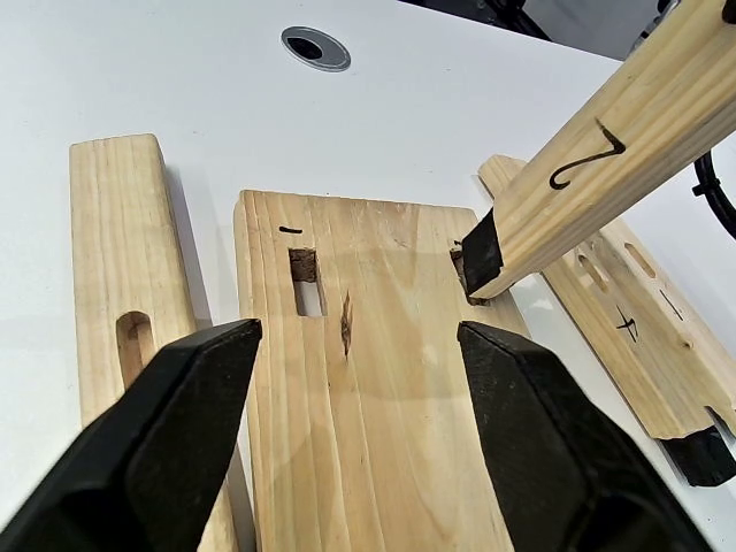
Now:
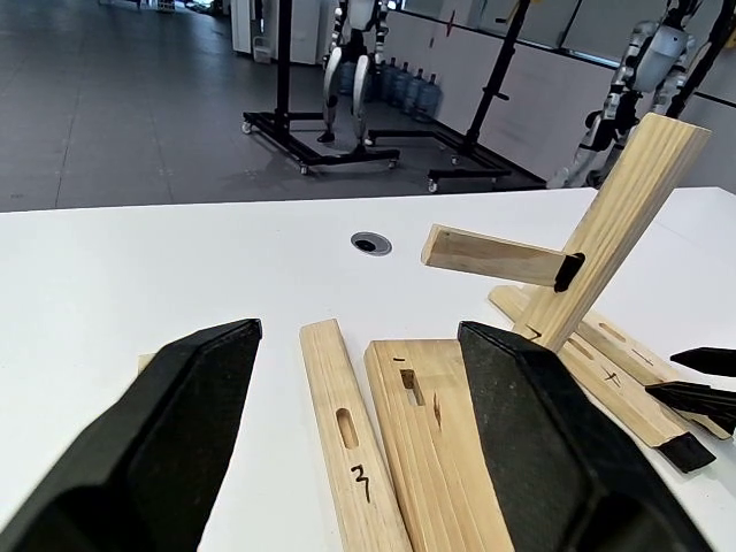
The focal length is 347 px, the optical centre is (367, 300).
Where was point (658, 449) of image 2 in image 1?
[663, 443]
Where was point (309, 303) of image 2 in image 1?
[164, 110]
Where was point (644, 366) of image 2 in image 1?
[670, 318]
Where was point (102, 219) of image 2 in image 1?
out of view
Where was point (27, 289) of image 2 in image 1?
out of view
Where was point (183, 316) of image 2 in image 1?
out of view
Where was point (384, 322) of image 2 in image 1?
[296, 174]
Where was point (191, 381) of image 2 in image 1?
on the gripper
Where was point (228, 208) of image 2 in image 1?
out of view
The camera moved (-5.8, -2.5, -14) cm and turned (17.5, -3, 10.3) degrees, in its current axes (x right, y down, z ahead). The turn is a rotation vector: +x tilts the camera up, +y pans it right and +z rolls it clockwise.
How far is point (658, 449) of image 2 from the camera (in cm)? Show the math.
Same point in image 1: (663, 443)
Lens distortion: small
With the camera's turn undone = (663, 443) rotated by (-17.5, 3, -10.3) degrees = (791, 525)
Shift in x = 791 - 658 = 133 px
Pixels from centre = 791 - 367 = 424 px
Depth = (focal length * move right - pixels from centre * move ahead) / shift = (347 * (-5.8) - 424 * (-14)) / 133 = (-2012.6 - (-5936)) / 133 = 3923.4 / 133 = 29.5 cm
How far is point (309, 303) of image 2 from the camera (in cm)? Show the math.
Same point in image 1: (164, 110)
Lens distortion: small
With the camera's turn undone = (164, 110) rotated by (-17.5, 3, -10.3) degrees = (187, 266)
Shift in x = 187 - 309 = -122 px
Pixels from centre = 187 - 367 = -180 px
Depth = (focal length * move right - pixels from centre * move ahead) / shift = (347 * (-5.8) - (-180) * (-14)) / (-122) = (-2012.6 - 2520) / (-122) = -4532.6 / (-122) = 37.2 cm
